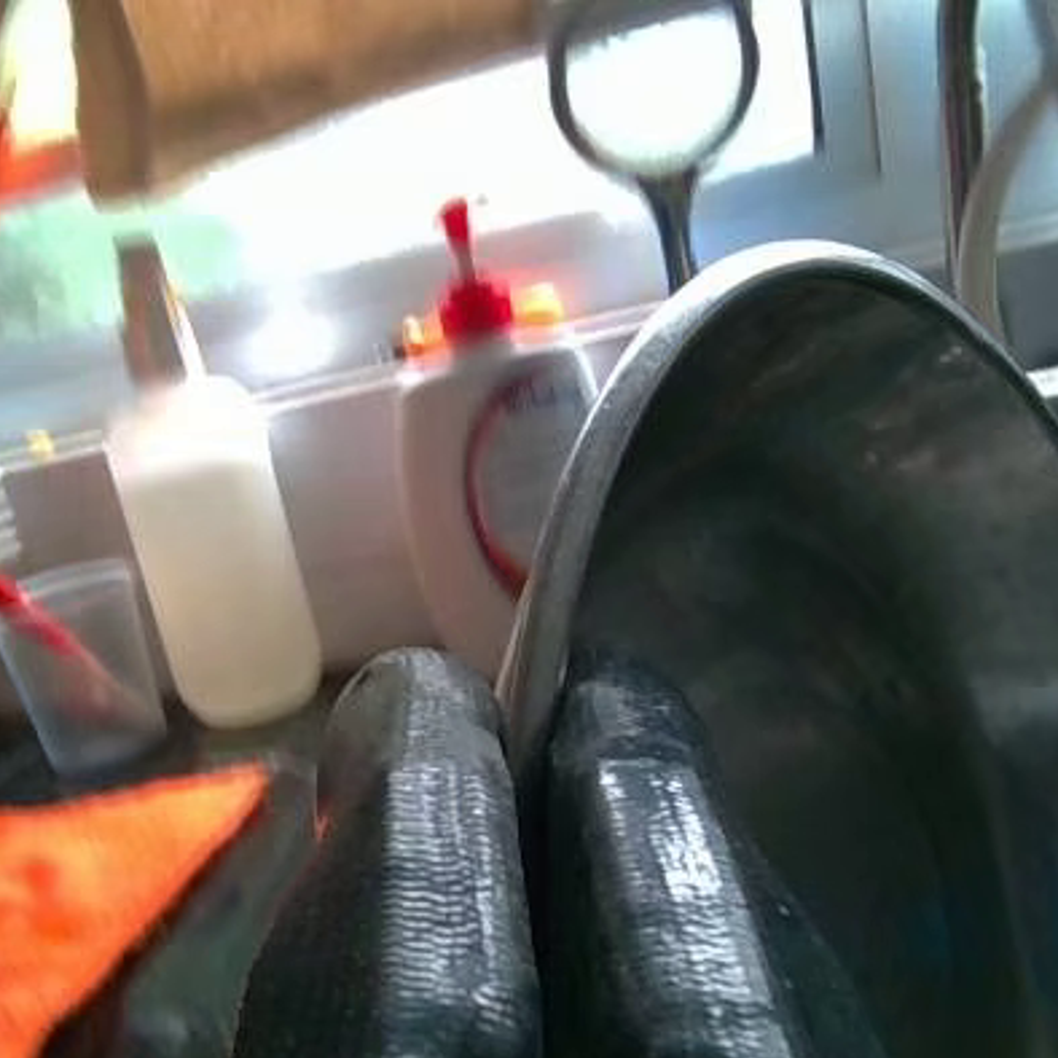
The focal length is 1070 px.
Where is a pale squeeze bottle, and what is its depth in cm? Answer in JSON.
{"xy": [224, 578], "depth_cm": 45.7}
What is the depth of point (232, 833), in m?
0.363
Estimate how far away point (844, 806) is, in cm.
17.9
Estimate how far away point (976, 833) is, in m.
0.193
